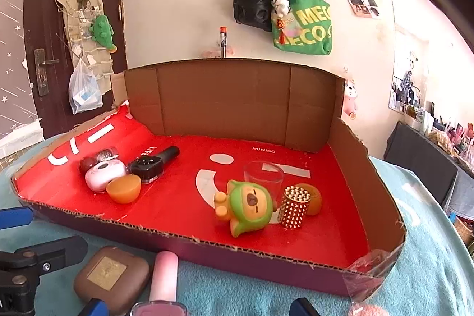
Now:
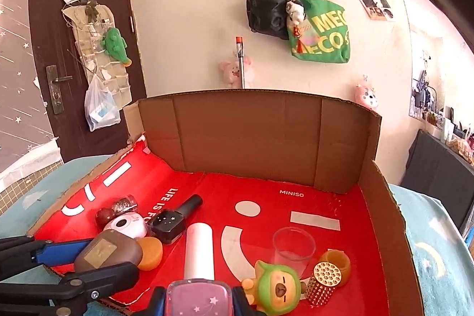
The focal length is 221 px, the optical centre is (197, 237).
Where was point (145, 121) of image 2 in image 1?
[129, 89]
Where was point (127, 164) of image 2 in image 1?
[110, 126]
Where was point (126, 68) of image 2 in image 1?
[111, 55]
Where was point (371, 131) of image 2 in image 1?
[337, 93]
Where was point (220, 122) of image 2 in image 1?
[198, 87]
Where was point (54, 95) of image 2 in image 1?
[40, 77]
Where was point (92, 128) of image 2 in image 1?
[75, 111]
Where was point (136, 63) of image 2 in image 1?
[120, 50]
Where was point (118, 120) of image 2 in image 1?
[100, 104]
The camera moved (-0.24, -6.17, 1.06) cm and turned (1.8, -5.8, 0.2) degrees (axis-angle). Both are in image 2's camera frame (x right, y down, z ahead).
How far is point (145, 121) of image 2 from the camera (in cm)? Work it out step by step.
Same point in image 1: (129, 89)
Lens distortion: too large to triangulate
Depth by eye ≈ 33.1 cm
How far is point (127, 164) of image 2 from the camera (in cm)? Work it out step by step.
Same point in image 1: (110, 126)
Lens distortion: too large to triangulate
Depth by eye ≈ 33.0 cm
